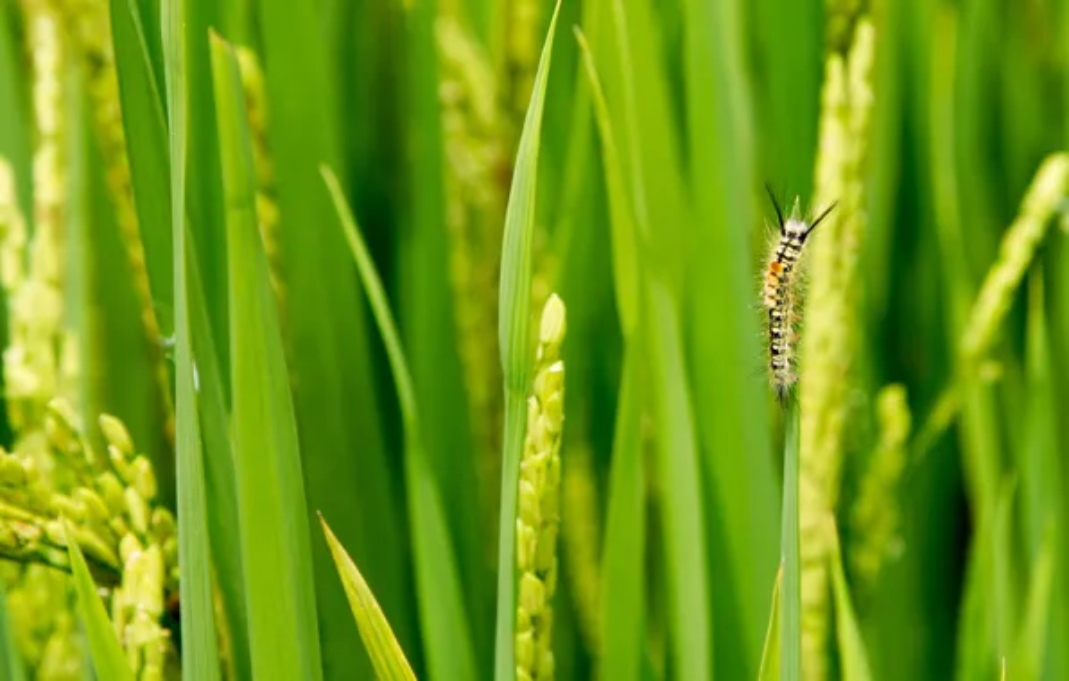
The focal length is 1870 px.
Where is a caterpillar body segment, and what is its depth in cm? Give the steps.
Position in the image: (784, 294)
Endpoints: (777, 398), (795, 201)
Apparent size = √((795 − 777)² + (398 − 201)²) = 198 px
Physical size ≈ 3.1 cm
Distance from the camera = focal length × physical size ÷ apparent size = 1870 × 3.1 ÷ 198 = 29.3 cm
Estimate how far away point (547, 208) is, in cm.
39.8
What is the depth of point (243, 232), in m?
0.29
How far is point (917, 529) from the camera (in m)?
0.43
